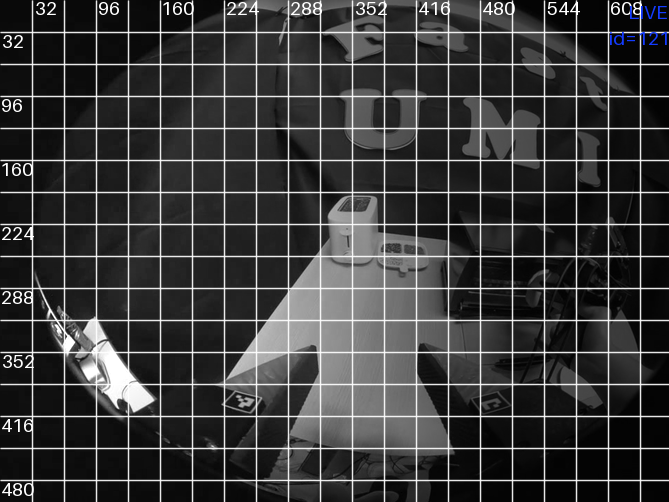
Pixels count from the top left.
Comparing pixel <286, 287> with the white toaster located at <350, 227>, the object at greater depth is pixel <286, 287>.
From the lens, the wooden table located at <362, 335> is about 403 mm away.
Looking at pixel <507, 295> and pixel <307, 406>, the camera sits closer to pixel <307, 406>.
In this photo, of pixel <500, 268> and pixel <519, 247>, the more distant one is pixel <500, 268>.
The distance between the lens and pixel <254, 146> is 631 mm.
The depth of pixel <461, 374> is 88 mm.
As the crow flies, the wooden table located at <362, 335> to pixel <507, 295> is 336 mm.
